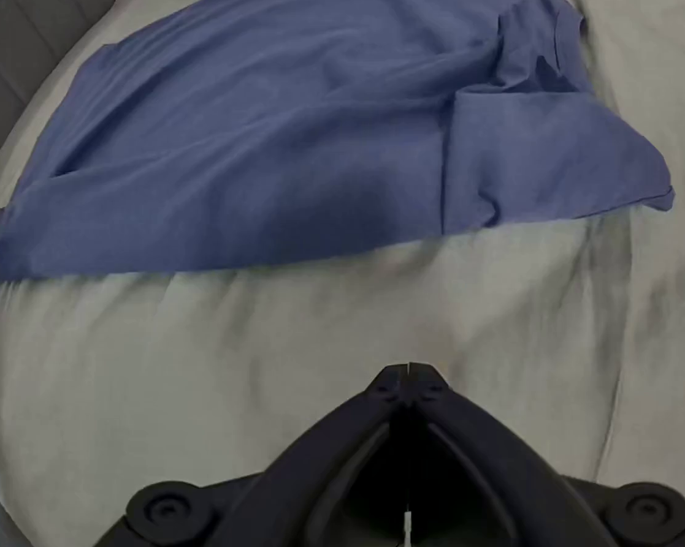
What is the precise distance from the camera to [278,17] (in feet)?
0.894

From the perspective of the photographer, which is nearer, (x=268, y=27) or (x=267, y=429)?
(x=267, y=429)

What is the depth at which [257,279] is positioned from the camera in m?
0.171

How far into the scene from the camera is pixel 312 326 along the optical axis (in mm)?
154

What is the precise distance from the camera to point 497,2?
0.202 meters

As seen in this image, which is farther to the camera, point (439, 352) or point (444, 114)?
point (444, 114)

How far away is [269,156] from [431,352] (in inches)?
5.58

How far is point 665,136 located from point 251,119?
265 millimetres

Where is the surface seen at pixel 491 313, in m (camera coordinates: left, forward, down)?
(-0.059, 0.131, 0.017)

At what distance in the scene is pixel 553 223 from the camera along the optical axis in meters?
0.134

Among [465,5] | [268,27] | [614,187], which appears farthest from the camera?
[268,27]

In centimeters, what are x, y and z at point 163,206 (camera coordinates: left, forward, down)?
(11.7, 20.6, -3.9)

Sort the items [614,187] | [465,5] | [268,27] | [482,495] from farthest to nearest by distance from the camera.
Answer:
[268,27] > [465,5] > [614,187] > [482,495]

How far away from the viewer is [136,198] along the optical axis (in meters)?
0.222

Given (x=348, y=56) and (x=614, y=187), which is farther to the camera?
(x=348, y=56)

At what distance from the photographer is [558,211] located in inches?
5.28

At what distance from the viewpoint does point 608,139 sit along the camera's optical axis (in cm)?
13.7

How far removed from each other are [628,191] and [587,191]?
0.023m

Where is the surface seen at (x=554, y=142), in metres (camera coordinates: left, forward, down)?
(-0.107, 0.146, -0.066)

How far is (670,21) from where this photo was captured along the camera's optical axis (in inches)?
5.94

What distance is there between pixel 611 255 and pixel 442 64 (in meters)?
0.155

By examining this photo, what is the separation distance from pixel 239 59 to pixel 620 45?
0.311 meters

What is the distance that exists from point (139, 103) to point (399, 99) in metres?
0.266
